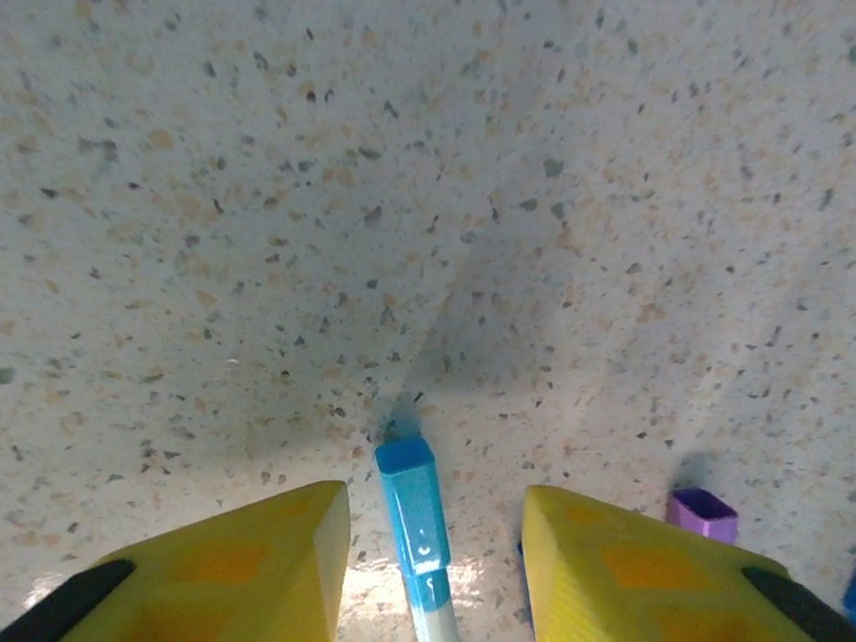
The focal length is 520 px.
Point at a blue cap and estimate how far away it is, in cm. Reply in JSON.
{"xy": [405, 462], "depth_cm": 10.1}
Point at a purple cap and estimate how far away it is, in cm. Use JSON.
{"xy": [693, 508], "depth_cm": 12.2}
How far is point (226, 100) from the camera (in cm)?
9.1
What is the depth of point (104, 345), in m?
0.094
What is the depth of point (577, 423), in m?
0.119
